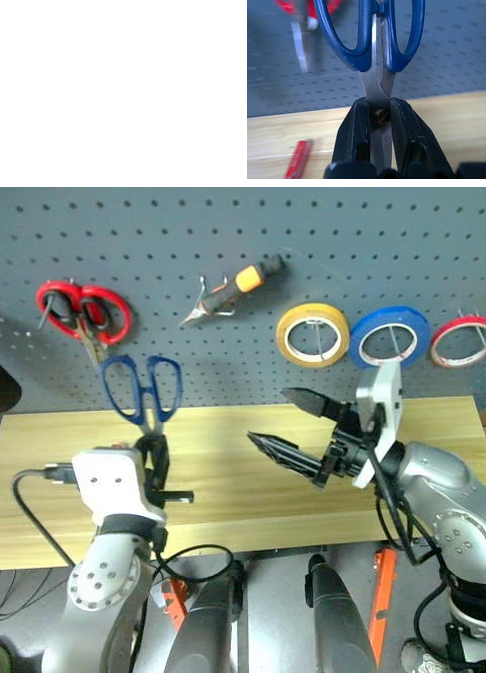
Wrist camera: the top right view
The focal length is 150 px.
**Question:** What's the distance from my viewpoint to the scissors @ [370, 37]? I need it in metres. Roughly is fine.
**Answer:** Roughly 0.09 metres.

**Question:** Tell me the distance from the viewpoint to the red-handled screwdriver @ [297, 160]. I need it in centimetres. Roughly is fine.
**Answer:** That's 25 centimetres.

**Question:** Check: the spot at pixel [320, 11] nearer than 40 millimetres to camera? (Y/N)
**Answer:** N

